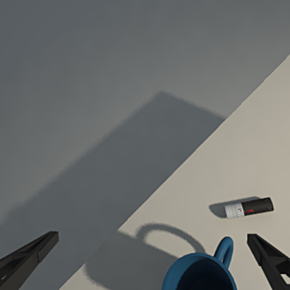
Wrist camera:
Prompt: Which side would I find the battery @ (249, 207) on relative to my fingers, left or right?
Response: right

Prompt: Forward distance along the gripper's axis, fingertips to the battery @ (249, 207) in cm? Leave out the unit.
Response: 22.1

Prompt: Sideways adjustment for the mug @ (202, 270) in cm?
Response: right by 4.8

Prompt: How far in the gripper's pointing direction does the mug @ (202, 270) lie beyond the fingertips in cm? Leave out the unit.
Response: 15.2

